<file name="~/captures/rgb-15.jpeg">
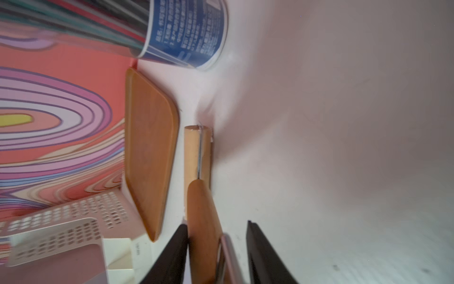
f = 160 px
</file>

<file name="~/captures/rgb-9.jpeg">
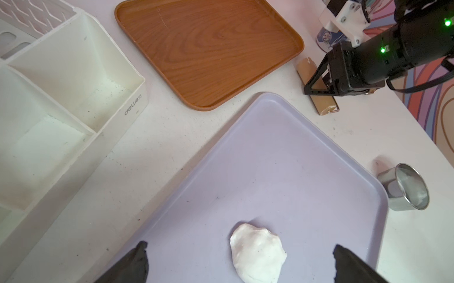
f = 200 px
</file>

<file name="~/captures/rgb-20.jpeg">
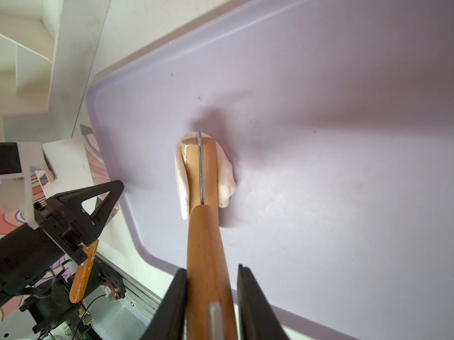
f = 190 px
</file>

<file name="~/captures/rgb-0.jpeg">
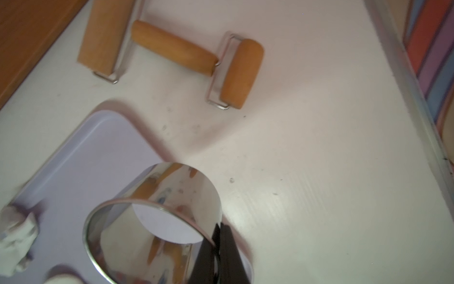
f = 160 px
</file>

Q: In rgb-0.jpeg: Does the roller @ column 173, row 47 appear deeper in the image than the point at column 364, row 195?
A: no
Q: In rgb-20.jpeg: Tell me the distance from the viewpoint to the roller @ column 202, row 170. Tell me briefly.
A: Approximately 15.4 cm.
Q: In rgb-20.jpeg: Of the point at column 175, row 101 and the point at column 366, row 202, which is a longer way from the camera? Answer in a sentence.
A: The point at column 175, row 101 sits farther back.
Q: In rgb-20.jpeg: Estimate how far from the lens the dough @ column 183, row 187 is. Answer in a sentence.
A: It's 15.6 cm away.
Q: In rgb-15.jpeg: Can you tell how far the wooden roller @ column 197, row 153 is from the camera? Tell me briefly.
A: About 17.2 cm.
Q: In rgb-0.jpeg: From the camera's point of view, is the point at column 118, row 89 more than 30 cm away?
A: no
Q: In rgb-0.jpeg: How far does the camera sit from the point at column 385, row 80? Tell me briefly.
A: About 19.2 cm.
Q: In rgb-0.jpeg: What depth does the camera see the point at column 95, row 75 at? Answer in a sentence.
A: Its depth is about 18.7 cm.
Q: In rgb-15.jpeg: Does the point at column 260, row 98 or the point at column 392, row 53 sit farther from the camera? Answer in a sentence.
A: The point at column 260, row 98 is deeper.
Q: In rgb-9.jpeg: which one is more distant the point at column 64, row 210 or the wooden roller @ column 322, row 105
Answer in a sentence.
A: I'd go with the wooden roller @ column 322, row 105.
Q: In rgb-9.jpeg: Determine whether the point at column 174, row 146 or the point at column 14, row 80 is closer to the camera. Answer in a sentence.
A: I'd say the point at column 14, row 80.
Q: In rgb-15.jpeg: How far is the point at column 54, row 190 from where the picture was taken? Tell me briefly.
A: 47.0 cm from the camera.
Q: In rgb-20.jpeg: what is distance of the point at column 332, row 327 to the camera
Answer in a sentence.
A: It's 18.2 cm away.
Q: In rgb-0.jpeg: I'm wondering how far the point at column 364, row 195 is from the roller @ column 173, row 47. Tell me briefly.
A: Best guess: 26.7 cm.
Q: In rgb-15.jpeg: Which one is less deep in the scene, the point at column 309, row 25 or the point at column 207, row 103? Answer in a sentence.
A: The point at column 309, row 25 is closer to the camera.
